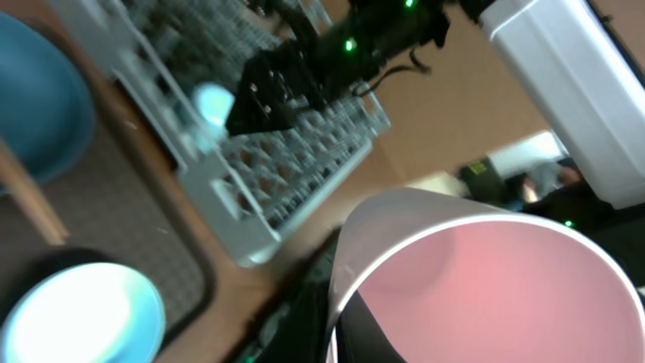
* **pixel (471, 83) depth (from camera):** 772 millimetres
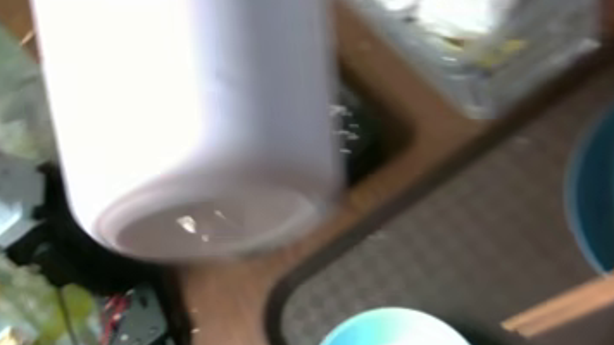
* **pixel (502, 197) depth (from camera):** 455 millimetres
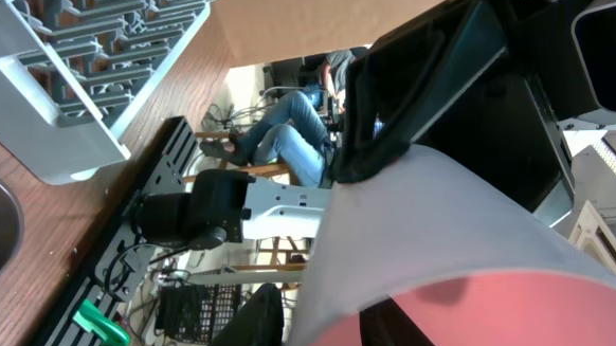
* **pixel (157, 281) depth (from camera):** 1804 millimetres
